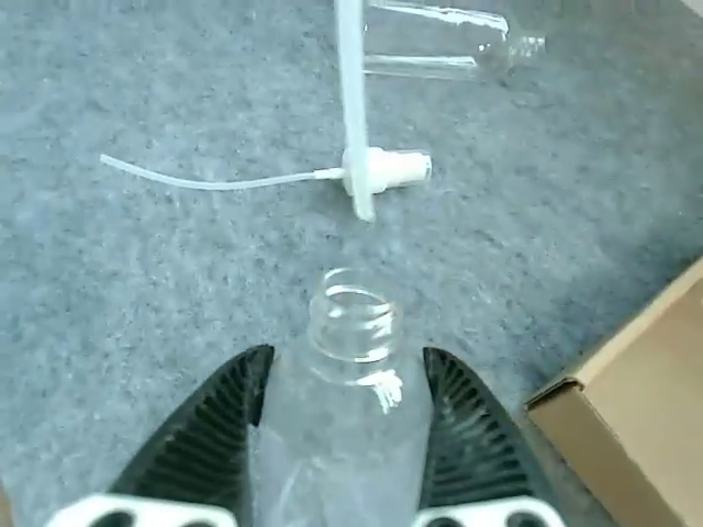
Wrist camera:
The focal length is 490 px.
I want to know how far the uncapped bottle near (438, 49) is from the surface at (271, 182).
They're about 0.148 m apart.
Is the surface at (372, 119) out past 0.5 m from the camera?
No
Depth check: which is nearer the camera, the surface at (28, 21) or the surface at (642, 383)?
It looks like the surface at (642, 383) is nearer.
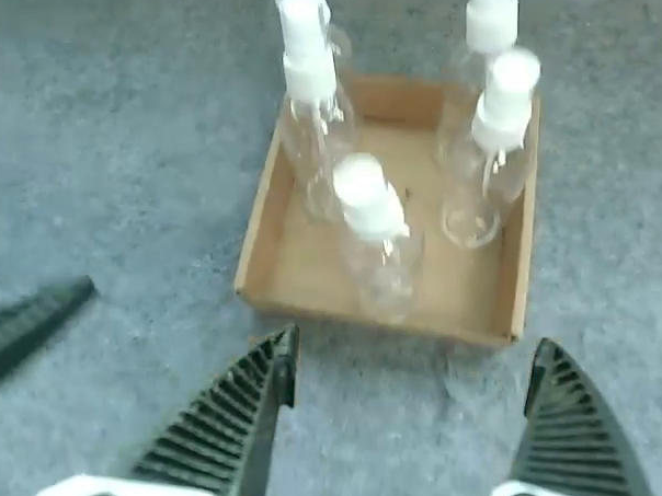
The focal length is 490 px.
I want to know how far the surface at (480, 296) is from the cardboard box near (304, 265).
They're about 0.109 m apart.
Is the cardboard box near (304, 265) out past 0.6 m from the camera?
No
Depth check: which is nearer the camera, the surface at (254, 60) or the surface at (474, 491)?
It looks like the surface at (474, 491) is nearer.
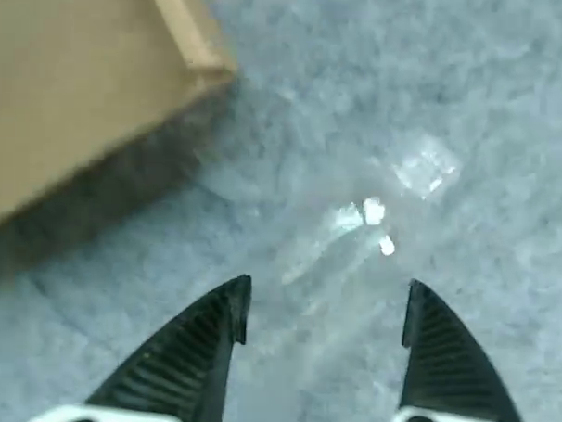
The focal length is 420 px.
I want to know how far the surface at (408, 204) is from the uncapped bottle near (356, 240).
They're about 0.020 m apart.
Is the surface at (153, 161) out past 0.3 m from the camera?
No
